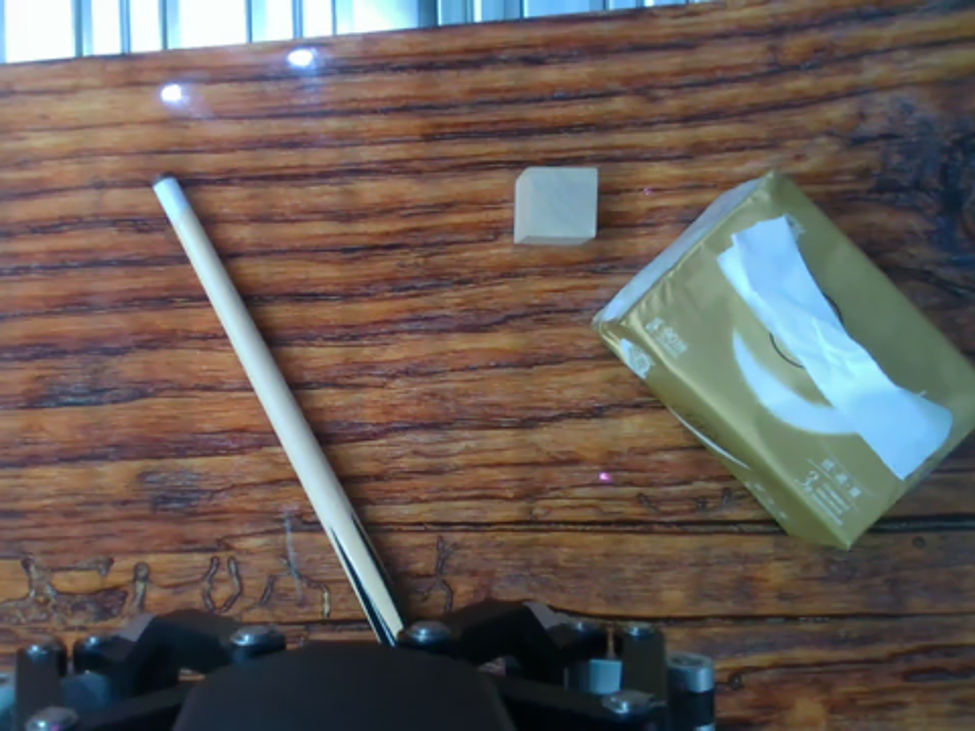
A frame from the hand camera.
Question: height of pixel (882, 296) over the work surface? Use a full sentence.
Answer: Measured up from the work surface, pixel (882, 296) is at 0.061 m.

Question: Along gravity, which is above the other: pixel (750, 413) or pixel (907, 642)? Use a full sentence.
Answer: The one that's higher is pixel (750, 413).

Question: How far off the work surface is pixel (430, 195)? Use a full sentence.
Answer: Relative to the work surface, the height of pixel (430, 195) is 0.000 m.

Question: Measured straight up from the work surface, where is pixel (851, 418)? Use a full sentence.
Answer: Pixel (851, 418) is 0.072 m above the work surface.

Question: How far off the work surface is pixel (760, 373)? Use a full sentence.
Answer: Relative to the work surface, the height of pixel (760, 373) is 0.057 m.

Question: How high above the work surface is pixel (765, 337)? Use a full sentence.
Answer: Pixel (765, 337) is 0.059 m above the work surface.

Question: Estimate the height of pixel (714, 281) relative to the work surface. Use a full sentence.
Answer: Pixel (714, 281) is 0.053 m above the work surface.

